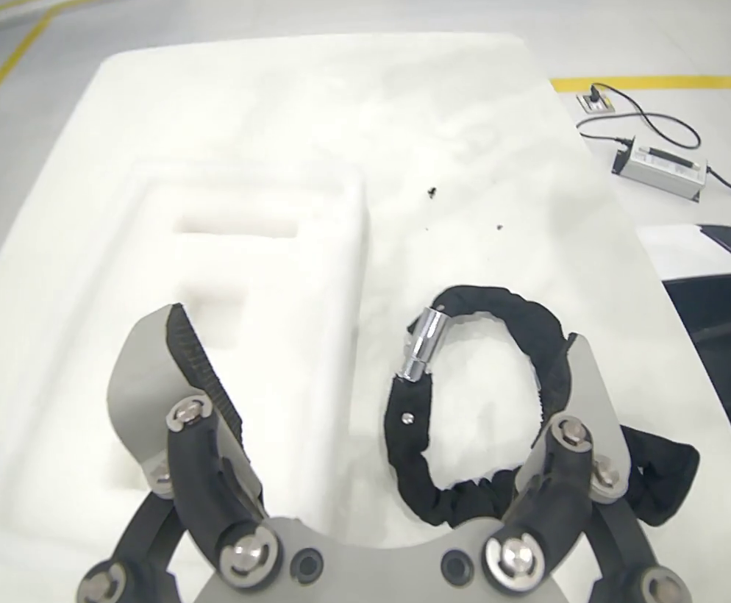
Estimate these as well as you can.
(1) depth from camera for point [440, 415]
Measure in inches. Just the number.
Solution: 9.2
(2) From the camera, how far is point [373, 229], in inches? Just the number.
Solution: 12.8
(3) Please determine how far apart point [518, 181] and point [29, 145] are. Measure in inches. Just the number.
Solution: 77.5
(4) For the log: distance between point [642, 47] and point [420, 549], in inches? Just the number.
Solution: 90.9
